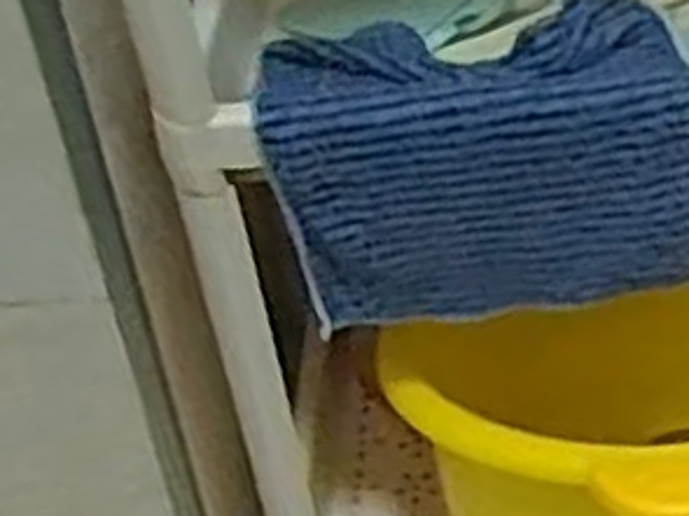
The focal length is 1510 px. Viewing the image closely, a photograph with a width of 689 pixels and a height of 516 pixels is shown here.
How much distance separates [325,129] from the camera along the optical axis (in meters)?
0.622

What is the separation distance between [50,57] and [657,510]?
0.317 metres

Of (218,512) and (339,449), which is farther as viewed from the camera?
(339,449)

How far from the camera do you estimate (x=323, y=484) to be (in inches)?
35.96

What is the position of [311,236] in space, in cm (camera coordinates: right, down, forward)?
(-1.4, -0.9, 65.5)

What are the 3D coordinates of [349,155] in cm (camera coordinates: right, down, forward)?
(0.2, -4.2, 62.4)

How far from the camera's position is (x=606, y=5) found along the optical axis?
0.680 meters

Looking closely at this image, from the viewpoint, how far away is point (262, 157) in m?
0.635

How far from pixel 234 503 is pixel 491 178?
26.8 centimetres

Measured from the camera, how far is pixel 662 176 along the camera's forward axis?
61.8 cm

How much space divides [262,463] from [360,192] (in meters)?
0.213

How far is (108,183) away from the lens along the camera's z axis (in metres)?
0.645

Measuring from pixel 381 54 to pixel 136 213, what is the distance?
12.8cm

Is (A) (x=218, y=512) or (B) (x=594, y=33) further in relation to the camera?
(A) (x=218, y=512)

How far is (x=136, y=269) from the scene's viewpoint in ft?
2.236

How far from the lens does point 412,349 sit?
768 mm

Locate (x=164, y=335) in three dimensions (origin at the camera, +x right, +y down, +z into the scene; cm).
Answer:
(-8.3, 3.6, 71.3)

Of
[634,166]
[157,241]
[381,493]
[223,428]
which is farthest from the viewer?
[381,493]

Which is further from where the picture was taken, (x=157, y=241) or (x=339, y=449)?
(x=339, y=449)

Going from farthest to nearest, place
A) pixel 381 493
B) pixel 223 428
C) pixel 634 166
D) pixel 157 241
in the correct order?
pixel 381 493 → pixel 223 428 → pixel 157 241 → pixel 634 166

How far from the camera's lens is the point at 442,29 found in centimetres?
70.2

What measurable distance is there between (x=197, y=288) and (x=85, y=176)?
0.101 m

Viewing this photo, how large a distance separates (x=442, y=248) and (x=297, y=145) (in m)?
0.079
